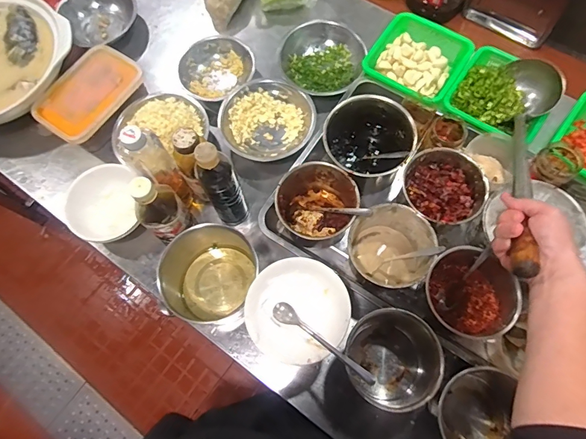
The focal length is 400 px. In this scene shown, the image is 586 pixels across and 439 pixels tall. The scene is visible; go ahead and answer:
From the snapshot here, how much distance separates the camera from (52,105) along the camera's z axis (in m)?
0.797

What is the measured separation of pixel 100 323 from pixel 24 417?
1.321 ft

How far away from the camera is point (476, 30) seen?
6.711ft

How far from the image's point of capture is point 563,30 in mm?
1816

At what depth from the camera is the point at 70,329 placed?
5.077 ft

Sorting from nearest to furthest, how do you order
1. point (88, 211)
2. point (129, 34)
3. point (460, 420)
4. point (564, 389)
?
point (564, 389), point (460, 420), point (88, 211), point (129, 34)

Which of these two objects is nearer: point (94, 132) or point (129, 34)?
point (94, 132)

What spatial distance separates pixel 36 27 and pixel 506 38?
6.711ft

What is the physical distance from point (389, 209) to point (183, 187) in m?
0.378

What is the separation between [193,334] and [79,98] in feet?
3.165

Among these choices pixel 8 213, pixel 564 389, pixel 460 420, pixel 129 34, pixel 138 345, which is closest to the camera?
pixel 564 389

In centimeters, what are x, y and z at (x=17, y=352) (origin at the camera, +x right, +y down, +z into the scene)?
(-105.6, 50.9, 152.5)

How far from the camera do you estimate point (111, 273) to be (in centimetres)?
160.3

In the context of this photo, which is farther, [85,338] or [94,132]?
[85,338]

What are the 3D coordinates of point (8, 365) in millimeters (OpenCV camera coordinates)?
(-1092, 560, 1524)

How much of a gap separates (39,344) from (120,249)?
1093mm

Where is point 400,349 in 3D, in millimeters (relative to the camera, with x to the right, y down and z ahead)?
(180, 217, 665)

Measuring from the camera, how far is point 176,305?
2.263ft

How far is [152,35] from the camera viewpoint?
3.041 feet

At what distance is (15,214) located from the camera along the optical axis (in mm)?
1729

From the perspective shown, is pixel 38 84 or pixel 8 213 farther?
pixel 8 213

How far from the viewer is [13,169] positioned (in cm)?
82.5

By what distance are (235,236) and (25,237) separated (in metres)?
1.386
